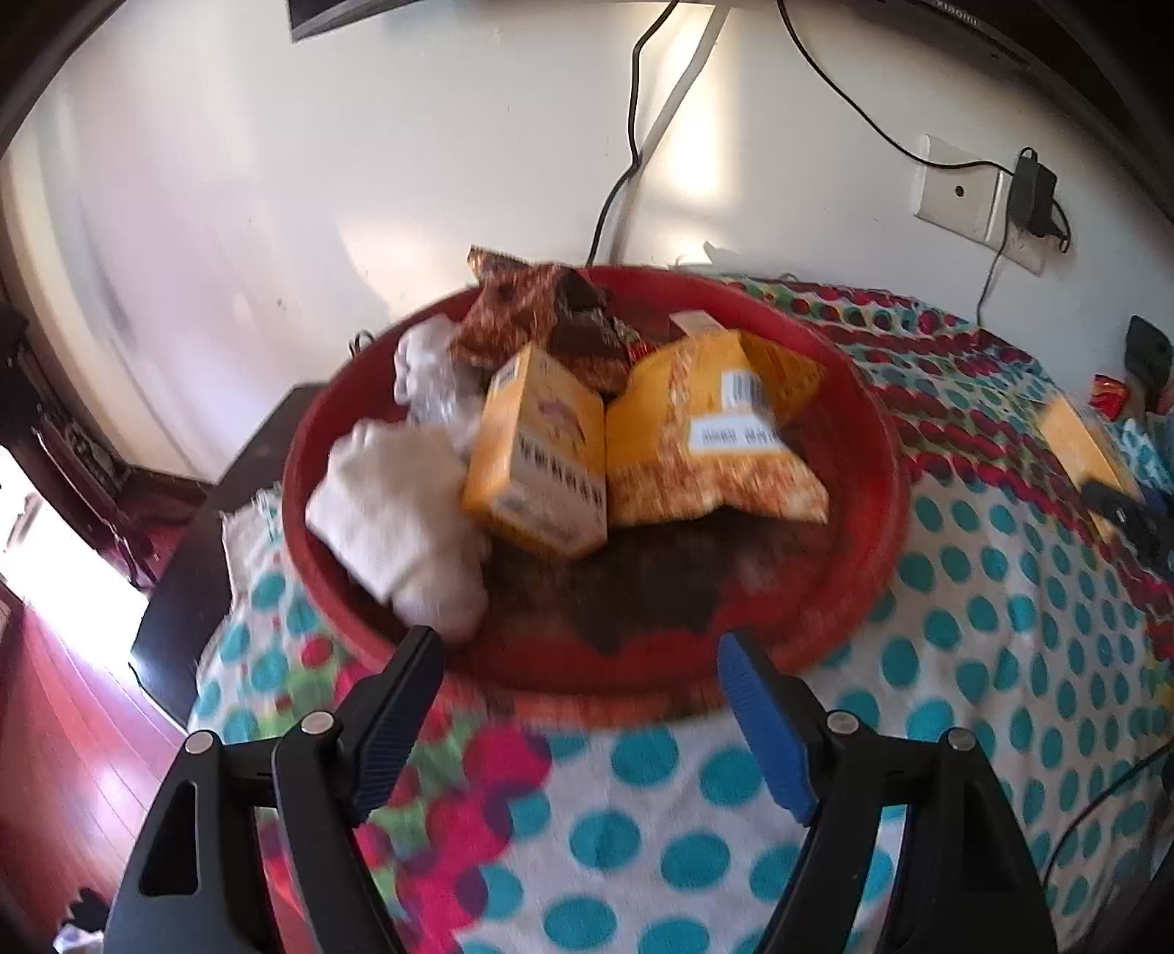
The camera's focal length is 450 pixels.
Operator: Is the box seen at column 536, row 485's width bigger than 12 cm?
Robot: no
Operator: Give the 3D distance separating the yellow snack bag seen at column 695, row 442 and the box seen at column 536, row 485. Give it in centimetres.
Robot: roughly 6.4 cm
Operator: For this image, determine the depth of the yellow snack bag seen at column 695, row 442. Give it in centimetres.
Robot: roughly 17.0 cm
